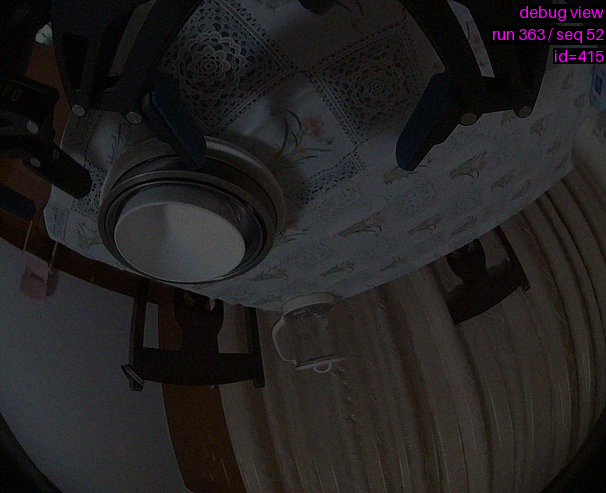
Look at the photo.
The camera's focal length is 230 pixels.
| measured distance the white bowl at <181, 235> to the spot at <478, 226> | 0.61 m |
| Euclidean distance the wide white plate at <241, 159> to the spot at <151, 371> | 0.54 m |
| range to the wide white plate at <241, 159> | 0.17 m |
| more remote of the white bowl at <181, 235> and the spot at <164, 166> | the white bowl at <181, 235> |
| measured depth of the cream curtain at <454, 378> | 0.51 m |
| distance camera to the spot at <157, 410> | 1.30 m |
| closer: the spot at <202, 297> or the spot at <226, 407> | the spot at <202, 297> |
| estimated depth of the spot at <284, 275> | 0.45 m |
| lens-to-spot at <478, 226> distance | 0.46 m |
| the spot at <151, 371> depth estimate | 0.40 m |
